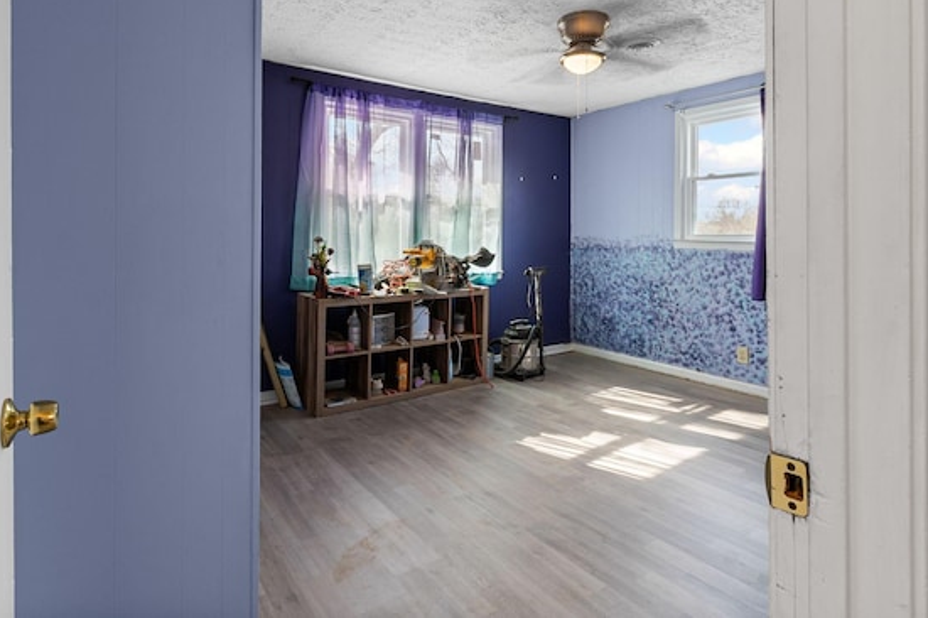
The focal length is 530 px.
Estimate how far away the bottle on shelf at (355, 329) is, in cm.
375.6
